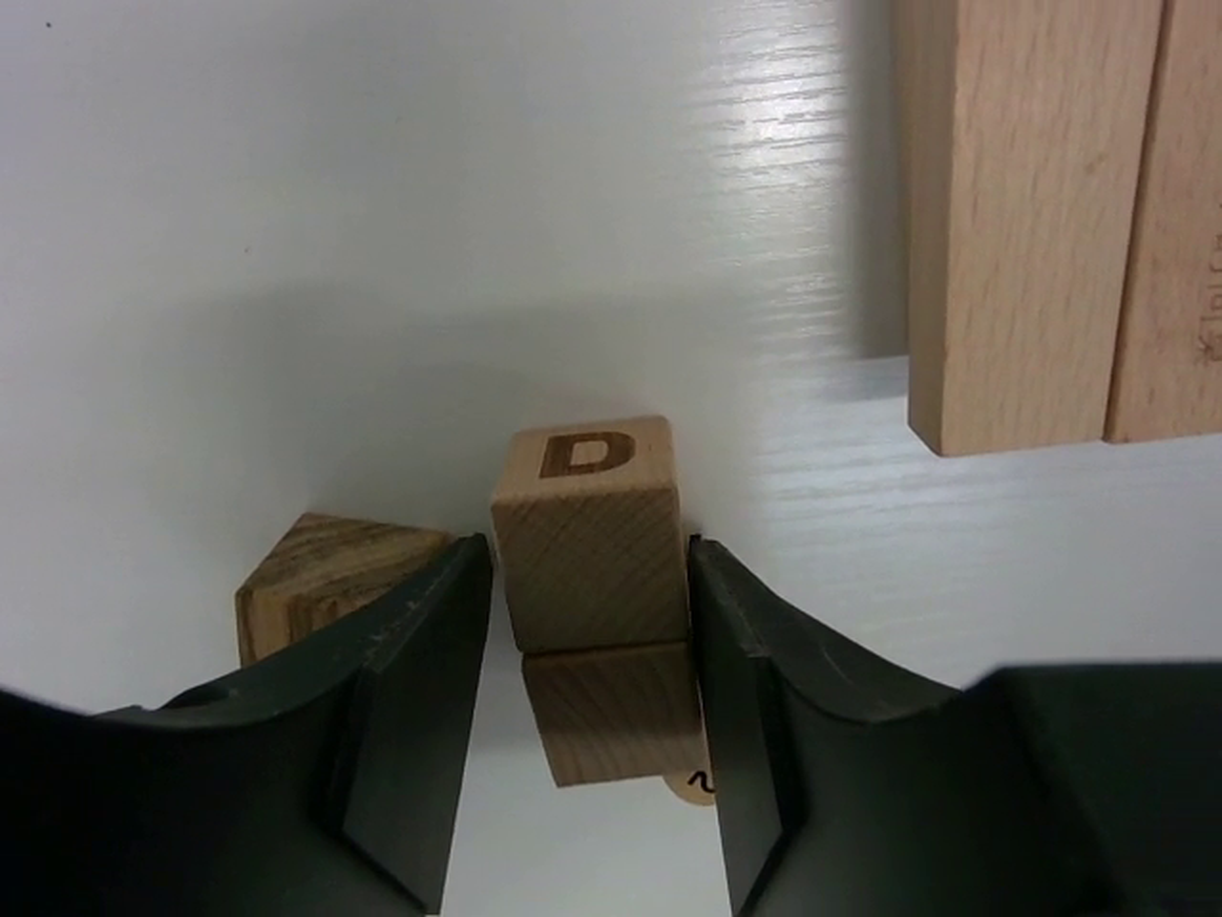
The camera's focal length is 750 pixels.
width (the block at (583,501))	29 mm
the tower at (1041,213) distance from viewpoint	98 mm
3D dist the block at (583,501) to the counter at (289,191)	73 mm
